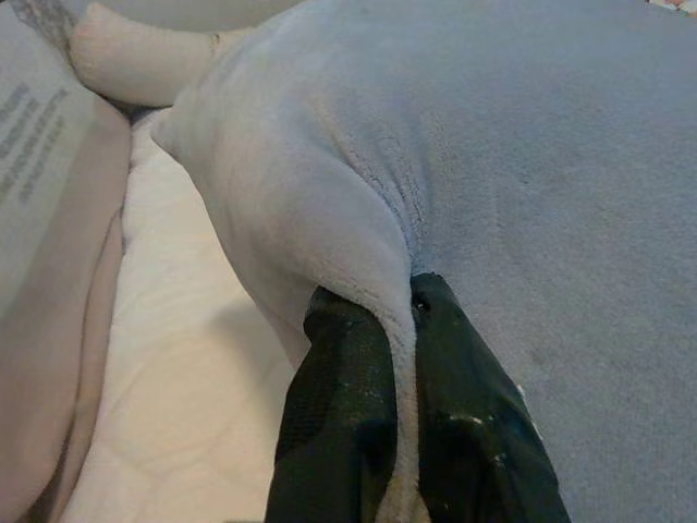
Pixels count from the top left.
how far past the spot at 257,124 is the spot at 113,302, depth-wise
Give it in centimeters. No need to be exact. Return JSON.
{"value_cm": 37}
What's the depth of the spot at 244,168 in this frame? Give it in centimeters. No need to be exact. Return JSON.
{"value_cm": 12}
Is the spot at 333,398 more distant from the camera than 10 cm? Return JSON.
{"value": false}
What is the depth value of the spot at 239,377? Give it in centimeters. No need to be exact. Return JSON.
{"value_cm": 38}
